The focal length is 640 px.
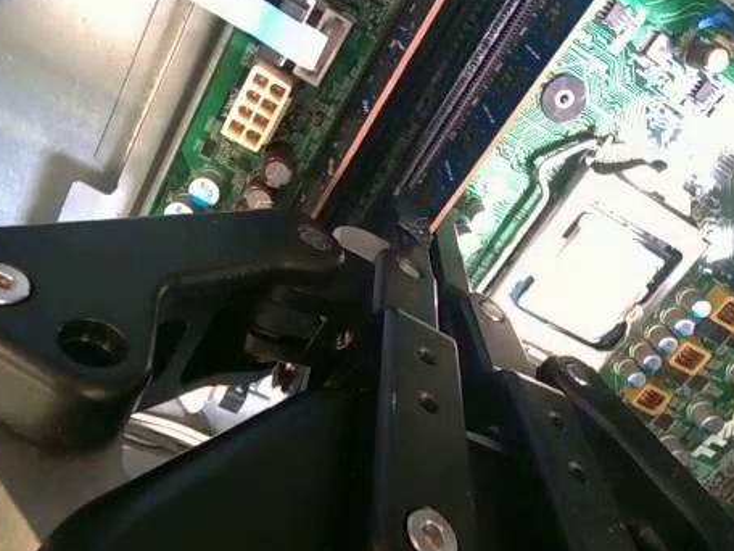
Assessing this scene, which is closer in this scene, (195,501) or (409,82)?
(195,501)

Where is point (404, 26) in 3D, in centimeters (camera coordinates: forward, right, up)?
(13.9, 0.8, 5.5)

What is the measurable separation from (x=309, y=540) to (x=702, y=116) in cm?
15.5

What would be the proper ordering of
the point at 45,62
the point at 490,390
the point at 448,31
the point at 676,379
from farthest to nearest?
the point at 676,379 > the point at 45,62 > the point at 448,31 > the point at 490,390

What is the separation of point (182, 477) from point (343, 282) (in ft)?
0.179

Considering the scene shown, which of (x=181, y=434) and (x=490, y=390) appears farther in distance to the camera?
(x=181, y=434)

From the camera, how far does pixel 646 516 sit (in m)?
0.094

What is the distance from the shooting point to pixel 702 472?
0.225m

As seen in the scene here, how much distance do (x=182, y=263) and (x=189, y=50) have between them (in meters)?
0.100

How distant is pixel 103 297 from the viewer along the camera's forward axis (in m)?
0.076

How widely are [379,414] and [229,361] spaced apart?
0.117 ft

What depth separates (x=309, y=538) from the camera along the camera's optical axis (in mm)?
66

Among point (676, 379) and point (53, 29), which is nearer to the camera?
point (53, 29)

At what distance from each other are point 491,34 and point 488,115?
1.9 cm

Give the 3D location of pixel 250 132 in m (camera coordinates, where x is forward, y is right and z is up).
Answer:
(0.157, -0.029, 0.035)

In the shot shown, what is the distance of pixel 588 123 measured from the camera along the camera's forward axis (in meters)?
0.166

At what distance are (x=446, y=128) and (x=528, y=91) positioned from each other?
2.3cm

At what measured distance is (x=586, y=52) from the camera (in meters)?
0.158

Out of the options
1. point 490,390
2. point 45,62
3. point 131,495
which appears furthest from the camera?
point 45,62

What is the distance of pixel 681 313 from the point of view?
0.189 meters

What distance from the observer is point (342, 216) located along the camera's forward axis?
0.164 meters

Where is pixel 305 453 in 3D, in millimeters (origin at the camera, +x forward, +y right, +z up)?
(76, -7, -21)

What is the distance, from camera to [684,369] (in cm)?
19.7
